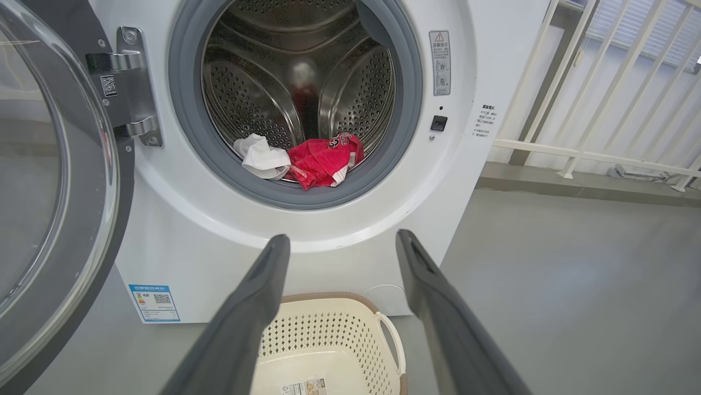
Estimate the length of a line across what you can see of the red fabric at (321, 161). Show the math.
Physical size: about 12.7 cm
Opposite edges: (290, 168), (363, 154)
Apparent size = sqrt((363 - 290)^2 + (168 - 154)^2) = 74 px
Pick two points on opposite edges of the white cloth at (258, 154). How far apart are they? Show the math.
Physical size: about 9.6 cm
Opposite edges: (236, 140), (286, 173)
Apparent size = sqrt((286 - 236)^2 + (173 - 140)^2) = 60 px
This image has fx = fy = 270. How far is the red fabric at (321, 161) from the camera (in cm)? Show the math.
Depth = focal length * physical size / apparent size = 270 * 12.7 / 74 = 46.3 cm
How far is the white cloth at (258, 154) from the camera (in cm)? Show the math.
Depth = focal length * physical size / apparent size = 270 * 9.6 / 60 = 43.2 cm
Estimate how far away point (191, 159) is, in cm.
35.6
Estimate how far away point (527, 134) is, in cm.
133.3
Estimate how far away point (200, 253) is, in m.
0.411
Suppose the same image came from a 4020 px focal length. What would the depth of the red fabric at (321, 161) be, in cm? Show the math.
Depth = focal length * physical size / apparent size = 4020 * 12.7 / 74 = 689.9 cm
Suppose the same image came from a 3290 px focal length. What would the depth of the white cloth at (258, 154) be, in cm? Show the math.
Depth = focal length * physical size / apparent size = 3290 * 9.6 / 60 = 526.4 cm
